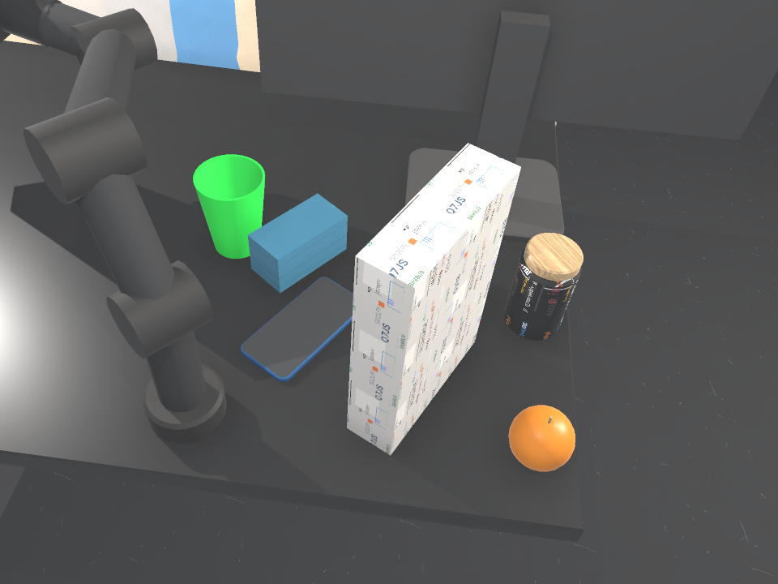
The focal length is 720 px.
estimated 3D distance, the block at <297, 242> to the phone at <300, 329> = 10.6 cm
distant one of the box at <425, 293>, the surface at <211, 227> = the surface at <211, 227>
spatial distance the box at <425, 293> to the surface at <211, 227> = 39.6 cm
